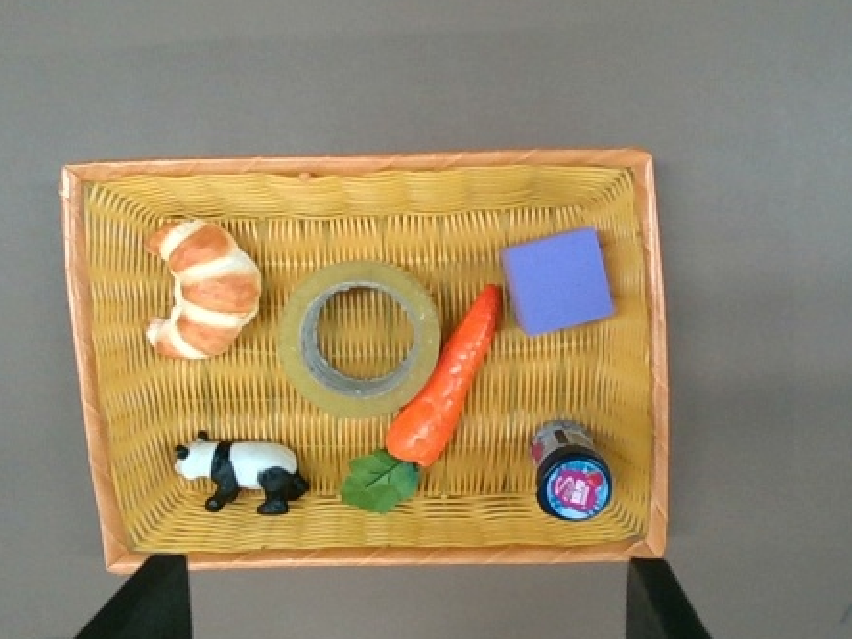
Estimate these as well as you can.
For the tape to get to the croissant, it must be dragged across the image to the left.
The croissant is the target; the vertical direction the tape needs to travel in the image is up.
